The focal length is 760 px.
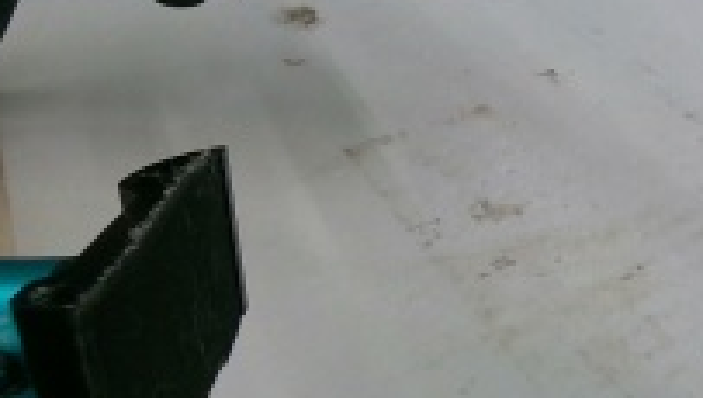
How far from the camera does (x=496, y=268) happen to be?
0.911ft

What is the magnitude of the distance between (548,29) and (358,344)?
24.9 centimetres

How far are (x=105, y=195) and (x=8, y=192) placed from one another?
43 mm

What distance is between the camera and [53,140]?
37.6cm

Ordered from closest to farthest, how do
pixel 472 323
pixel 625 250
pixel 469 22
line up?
pixel 472 323
pixel 625 250
pixel 469 22

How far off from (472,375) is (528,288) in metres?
0.044

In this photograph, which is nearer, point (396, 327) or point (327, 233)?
point (396, 327)

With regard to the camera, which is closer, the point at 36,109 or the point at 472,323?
the point at 472,323

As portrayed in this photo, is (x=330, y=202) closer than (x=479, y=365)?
No

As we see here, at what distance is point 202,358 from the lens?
98mm

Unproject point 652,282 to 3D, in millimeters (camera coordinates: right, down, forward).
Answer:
(111, 30, 264)

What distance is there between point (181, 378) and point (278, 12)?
40.0 centimetres

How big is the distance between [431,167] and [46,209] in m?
0.162

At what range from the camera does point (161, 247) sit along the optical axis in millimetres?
89

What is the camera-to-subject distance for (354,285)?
11.00 inches

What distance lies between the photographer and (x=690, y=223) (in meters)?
0.286

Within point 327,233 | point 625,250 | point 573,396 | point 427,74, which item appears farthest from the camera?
point 427,74

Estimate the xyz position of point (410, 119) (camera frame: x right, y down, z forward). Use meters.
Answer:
(0.029, -0.038, 0.364)

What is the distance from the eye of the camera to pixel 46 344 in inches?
2.92

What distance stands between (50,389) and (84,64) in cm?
38.7

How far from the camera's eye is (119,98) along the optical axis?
1.319 feet

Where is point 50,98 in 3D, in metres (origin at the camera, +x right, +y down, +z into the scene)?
(-0.150, -0.050, 0.408)

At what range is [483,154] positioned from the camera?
336mm
